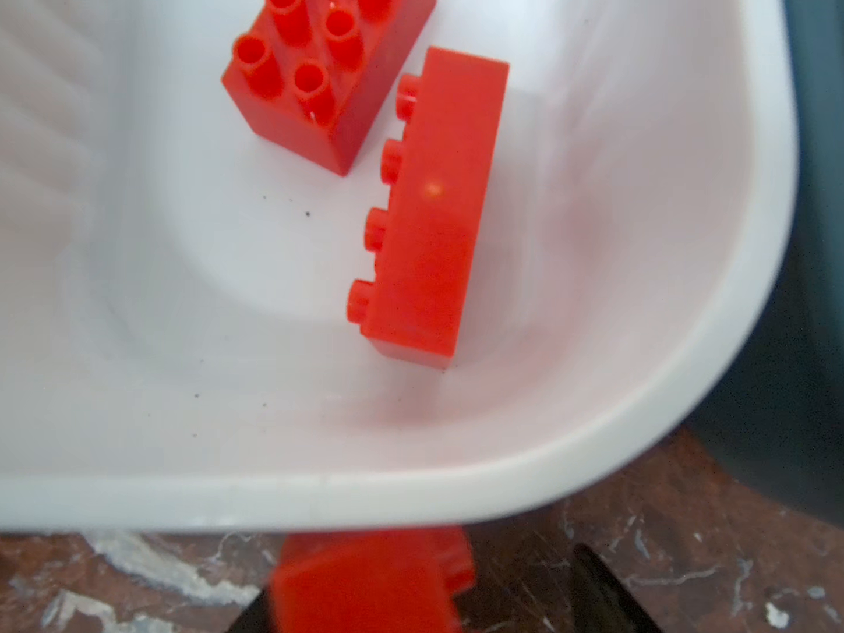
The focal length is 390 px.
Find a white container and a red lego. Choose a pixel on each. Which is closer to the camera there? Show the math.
White container: pixel (131, 367), depth: about 10.6 cm
Red lego: pixel (406, 309), depth: about 8.2 cm
Comparison: 8.2 < 10.6
Answer: red lego
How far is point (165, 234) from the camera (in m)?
0.115
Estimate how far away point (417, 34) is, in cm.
12.0
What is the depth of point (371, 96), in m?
0.111
